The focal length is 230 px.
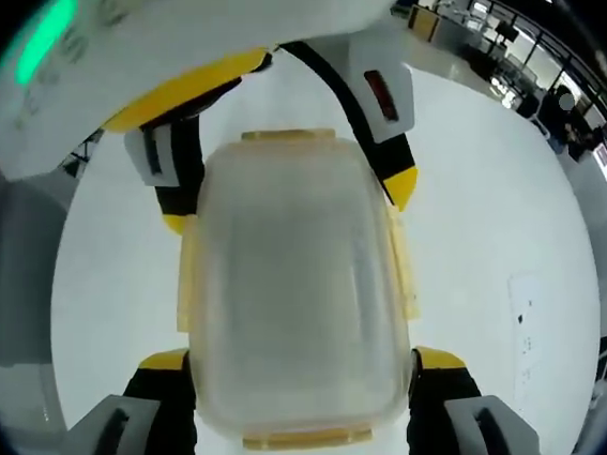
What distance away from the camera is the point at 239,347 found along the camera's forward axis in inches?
4.89

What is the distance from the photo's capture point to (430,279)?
181 millimetres

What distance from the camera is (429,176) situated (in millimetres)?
232

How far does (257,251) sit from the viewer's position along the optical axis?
0.492 ft

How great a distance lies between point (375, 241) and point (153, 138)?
0.147 m

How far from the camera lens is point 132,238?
185mm

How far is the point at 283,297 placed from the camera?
14.1 centimetres

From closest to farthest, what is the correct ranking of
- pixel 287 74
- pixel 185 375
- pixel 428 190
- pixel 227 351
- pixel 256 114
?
pixel 185 375 → pixel 227 351 → pixel 428 190 → pixel 256 114 → pixel 287 74

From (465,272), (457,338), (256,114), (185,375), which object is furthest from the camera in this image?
(256,114)

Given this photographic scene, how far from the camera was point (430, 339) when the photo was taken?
0.158 metres

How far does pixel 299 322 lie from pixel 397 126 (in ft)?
0.402

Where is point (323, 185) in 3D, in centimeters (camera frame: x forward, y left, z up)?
(16.6, -1.5, 3.1)

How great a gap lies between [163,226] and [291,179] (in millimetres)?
135

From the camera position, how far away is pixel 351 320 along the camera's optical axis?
13.6 cm

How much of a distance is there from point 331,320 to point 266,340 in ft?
0.144

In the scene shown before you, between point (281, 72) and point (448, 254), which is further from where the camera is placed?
point (281, 72)

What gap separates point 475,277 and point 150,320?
0.319 metres

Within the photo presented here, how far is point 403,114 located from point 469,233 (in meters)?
0.197

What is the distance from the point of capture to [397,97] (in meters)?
0.073

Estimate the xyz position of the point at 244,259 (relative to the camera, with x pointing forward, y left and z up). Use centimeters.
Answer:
(14.6, 3.9, -2.1)

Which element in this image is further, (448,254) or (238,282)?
(448,254)

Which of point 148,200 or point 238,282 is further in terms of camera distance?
point 148,200

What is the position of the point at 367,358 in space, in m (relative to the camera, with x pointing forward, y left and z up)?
(0.126, -0.042, -0.084)
